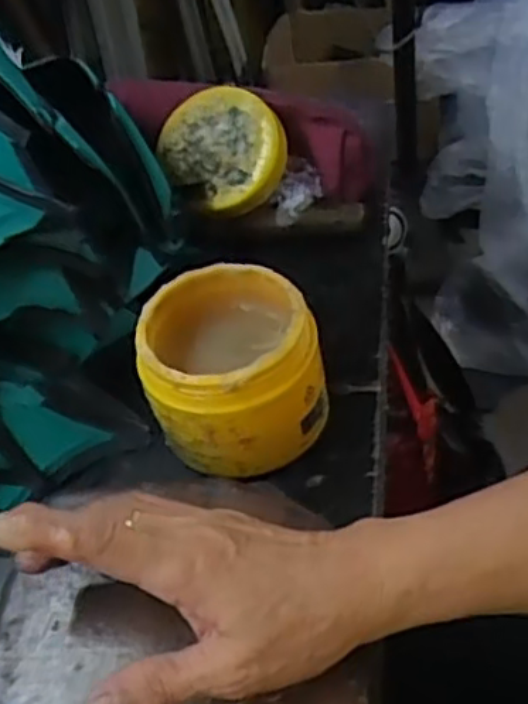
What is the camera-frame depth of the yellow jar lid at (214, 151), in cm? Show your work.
Edges: (224, 85), (224, 217)
True span parallel to the image plane ≈ 9.3 cm
Span in the image = 217 - 85 = 132 px
Focal length ≈ 830 px
Depth = focal length · true span / span in the image = 830 · 9.3 / 132 = 58.5 cm
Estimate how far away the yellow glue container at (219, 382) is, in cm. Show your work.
Edges: (231, 263), (231, 477)
True span parallel to the image plane ≈ 11.9 cm
Span in the image = 477 - 263 = 214 px
Depth = focal length · true span / span in the image = 830 · 11.9 / 214 = 46.2 cm
